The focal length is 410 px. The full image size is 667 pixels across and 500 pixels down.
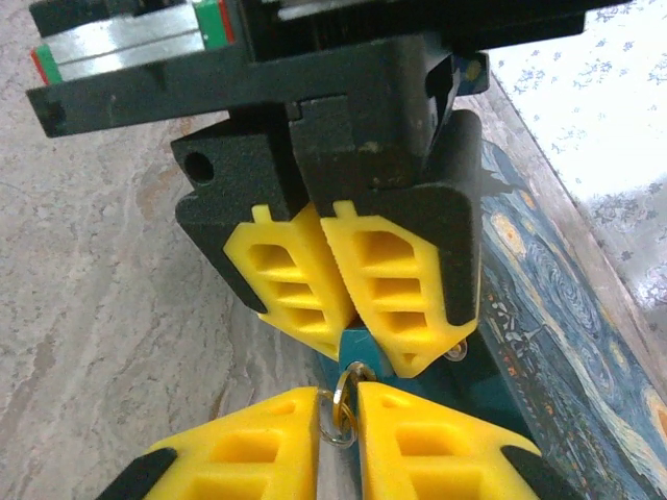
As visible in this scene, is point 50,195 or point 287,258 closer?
point 287,258

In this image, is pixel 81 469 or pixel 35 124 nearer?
pixel 81 469

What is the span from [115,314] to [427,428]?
116 millimetres

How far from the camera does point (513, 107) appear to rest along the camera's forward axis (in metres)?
0.610

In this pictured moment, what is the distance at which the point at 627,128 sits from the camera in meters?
0.512

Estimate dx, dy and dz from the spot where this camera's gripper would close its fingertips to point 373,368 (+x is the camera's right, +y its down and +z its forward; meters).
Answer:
(0.009, -0.006, 0.008)

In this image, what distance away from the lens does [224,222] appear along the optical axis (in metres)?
0.079

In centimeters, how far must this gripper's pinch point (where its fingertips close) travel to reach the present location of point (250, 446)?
2.6

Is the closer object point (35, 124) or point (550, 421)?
point (550, 421)

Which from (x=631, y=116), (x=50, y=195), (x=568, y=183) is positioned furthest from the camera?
(x=568, y=183)

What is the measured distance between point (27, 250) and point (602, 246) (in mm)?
593

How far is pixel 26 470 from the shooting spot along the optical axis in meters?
0.108

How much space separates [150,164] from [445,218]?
157 mm

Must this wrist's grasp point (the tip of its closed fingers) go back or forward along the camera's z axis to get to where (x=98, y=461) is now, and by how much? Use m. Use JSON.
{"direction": "forward", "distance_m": 0.025}

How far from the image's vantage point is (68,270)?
139 mm

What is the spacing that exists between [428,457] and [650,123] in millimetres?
602

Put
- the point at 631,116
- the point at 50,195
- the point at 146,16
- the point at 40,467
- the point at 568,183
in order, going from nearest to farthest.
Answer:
the point at 146,16 → the point at 40,467 → the point at 50,195 → the point at 631,116 → the point at 568,183

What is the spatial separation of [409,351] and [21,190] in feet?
0.473

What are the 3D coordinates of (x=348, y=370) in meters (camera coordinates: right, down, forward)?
(0.003, 0.029, 0.100)

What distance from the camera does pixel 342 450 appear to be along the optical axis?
0.542 ft

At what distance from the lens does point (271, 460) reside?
7.0cm

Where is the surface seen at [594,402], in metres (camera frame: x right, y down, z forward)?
(0.096, 0.057, 0.149)

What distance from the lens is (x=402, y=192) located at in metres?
0.061

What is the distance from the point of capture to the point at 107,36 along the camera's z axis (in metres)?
0.063

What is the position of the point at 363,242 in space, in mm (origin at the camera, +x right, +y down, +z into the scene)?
(5, -2, 75)

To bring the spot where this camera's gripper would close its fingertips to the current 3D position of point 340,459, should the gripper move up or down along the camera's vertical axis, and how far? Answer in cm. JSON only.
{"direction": "down", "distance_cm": 4.9}

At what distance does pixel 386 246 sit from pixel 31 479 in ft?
0.375
